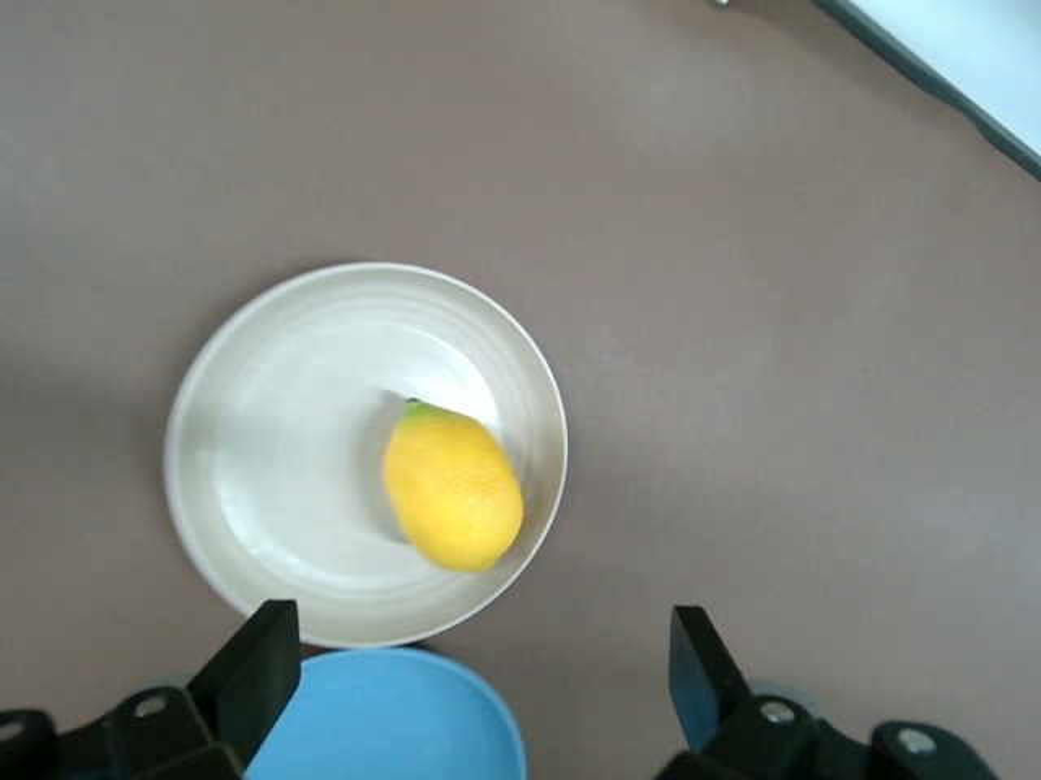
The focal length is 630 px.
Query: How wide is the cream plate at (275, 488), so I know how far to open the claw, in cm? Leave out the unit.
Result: 19.9
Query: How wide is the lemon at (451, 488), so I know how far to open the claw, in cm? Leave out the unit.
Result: 7.2
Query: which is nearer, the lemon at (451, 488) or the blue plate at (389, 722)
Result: lemon
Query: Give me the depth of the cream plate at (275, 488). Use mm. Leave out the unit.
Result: 316
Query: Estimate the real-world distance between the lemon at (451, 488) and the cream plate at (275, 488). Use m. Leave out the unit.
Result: 0.095
